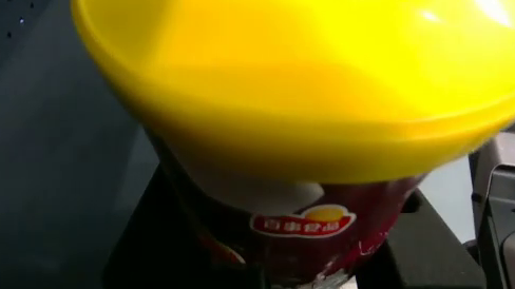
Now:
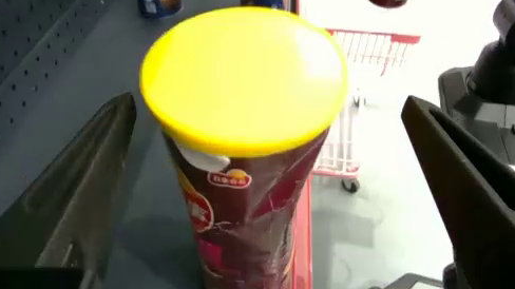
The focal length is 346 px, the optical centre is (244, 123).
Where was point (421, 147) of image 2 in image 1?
on the gripper
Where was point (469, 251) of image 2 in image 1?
on the gripper
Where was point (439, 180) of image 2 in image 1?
on the gripper
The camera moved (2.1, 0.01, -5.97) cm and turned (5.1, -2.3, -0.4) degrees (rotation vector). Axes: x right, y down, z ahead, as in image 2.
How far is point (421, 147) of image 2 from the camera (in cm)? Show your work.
Match in image 1: it moves with the camera, so can't triangulate
Depth ≈ 11.1 cm
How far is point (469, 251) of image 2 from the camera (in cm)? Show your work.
Match in image 1: it moves with the camera, so can't triangulate
Depth ≈ 8.8 cm
